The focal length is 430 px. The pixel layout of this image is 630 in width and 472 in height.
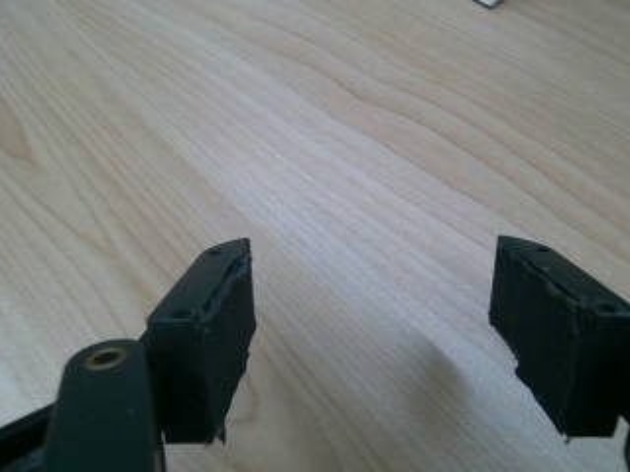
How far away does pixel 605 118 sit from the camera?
0.170 metres

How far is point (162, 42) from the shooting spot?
18.8 cm

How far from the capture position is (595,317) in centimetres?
6.2

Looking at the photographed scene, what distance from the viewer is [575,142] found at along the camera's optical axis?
0.532 ft

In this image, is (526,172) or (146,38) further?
(146,38)

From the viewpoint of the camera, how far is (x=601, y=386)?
64 millimetres

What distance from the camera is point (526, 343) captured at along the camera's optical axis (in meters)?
0.078

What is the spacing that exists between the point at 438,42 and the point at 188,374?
18.5 cm

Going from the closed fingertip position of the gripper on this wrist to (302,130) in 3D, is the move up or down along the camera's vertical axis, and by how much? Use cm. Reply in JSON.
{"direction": "up", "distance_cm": 4.6}

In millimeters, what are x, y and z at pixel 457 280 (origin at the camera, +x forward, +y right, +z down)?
(130, 44, 14)

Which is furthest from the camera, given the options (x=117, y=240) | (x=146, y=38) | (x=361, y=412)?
(x=146, y=38)

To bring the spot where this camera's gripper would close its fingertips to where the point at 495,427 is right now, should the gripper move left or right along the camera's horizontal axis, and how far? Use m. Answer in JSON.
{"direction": "right", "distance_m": 0.032}

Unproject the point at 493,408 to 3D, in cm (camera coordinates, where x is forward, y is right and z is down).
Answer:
(11.1, 4.7, 4.6)

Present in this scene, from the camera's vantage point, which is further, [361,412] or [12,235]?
[12,235]

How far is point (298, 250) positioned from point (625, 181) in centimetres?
12.4

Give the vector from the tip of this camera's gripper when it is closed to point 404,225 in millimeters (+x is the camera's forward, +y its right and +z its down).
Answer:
(29, 15, -10)

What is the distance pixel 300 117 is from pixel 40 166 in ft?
0.303

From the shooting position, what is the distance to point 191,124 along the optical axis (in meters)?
0.163

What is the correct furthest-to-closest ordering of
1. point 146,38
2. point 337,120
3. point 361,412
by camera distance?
point 146,38
point 337,120
point 361,412

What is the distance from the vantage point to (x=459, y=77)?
0.180 meters

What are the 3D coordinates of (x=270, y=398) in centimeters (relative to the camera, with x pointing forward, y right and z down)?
(11.2, -1.1, 4.2)

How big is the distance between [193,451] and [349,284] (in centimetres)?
6.0

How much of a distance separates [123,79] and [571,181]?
178 millimetres

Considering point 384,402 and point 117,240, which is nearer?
point 384,402

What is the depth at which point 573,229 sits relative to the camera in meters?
0.141

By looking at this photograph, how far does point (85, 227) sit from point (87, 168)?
0.025 metres

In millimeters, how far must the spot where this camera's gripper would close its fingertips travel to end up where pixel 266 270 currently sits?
36
